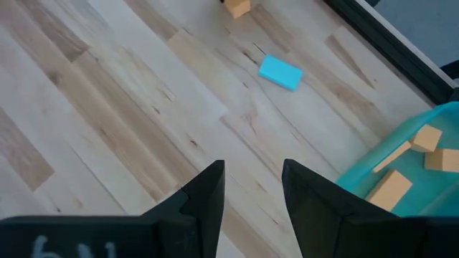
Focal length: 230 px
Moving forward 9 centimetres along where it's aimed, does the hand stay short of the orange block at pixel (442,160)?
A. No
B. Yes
B. Yes
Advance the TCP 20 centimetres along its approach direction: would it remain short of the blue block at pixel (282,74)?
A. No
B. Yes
B. Yes
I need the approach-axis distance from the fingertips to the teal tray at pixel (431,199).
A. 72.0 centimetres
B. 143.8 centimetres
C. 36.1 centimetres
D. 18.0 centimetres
D. 18.0 centimetres
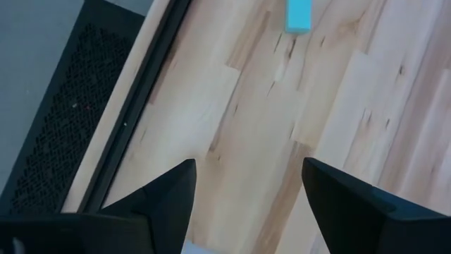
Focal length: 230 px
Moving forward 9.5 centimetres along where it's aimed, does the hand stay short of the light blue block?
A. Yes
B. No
A. Yes
